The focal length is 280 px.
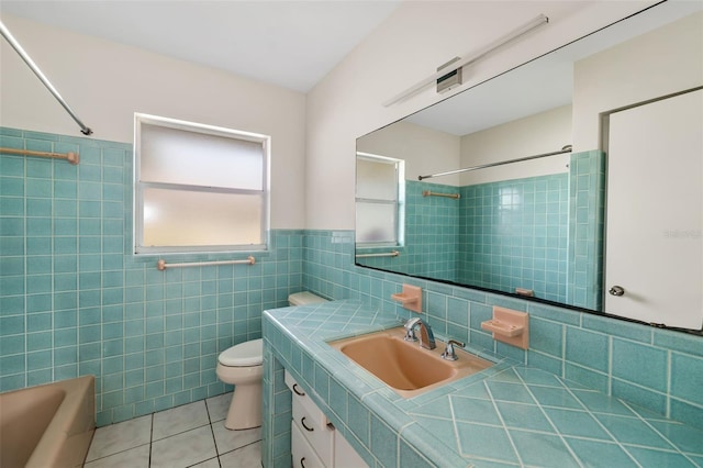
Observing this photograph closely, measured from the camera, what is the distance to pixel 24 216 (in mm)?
1683

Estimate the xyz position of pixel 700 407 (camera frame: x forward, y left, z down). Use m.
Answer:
(0.66, -0.81, 0.40)

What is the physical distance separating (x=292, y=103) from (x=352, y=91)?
81 centimetres

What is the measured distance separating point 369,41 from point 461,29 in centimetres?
77

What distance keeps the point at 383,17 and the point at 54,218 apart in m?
2.33

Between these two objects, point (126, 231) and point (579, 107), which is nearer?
point (579, 107)

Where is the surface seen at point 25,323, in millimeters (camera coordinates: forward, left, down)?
(1699, 1947, 535)

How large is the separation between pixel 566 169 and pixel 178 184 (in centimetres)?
239

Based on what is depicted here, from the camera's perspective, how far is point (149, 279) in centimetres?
202

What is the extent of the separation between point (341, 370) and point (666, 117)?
3.73 ft

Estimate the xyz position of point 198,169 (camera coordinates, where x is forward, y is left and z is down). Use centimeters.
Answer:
(226, 122, -51)

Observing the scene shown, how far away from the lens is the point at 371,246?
1.80m

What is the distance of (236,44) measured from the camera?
1927 mm

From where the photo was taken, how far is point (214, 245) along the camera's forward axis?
231 centimetres

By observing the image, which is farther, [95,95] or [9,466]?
[95,95]

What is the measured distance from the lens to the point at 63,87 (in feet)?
5.79

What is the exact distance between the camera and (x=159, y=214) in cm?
213

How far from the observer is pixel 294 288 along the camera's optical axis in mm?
2572

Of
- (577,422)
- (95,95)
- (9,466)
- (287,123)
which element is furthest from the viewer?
(287,123)

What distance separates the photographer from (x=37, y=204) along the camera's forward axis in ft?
5.61

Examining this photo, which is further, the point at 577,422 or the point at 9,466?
the point at 9,466

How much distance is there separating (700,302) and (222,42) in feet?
8.35

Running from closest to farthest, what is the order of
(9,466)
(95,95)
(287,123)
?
(9,466)
(95,95)
(287,123)
